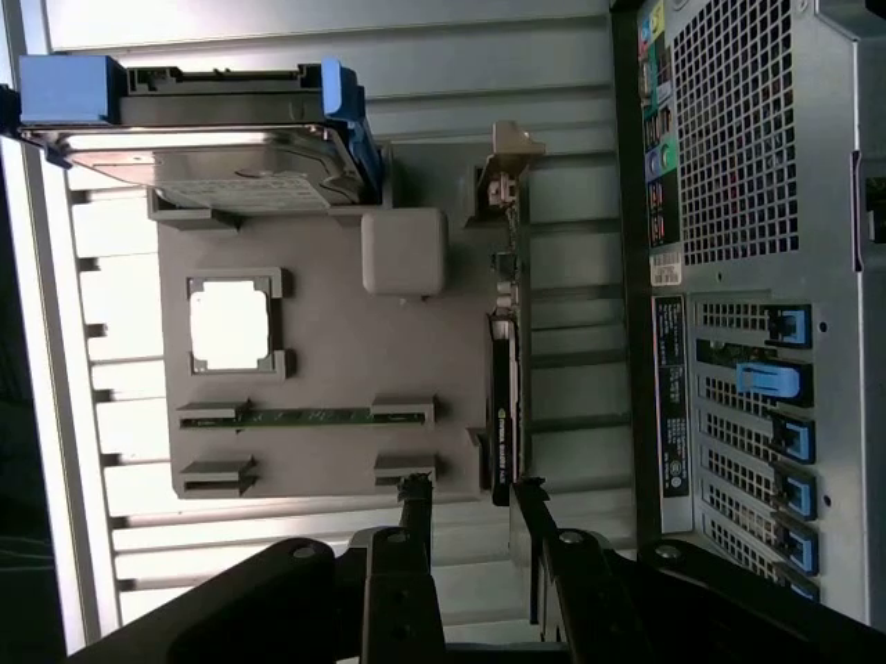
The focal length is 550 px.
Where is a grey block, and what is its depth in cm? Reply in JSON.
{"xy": [403, 249], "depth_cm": 18.3}
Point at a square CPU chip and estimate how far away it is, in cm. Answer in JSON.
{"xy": [229, 325], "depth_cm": 30.6}
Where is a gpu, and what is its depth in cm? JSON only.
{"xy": [501, 394], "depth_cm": 25.4}
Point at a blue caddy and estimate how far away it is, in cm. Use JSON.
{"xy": [78, 90], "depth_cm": 16.4}
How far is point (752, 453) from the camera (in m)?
0.259
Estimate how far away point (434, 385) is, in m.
0.327
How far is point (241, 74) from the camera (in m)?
0.170
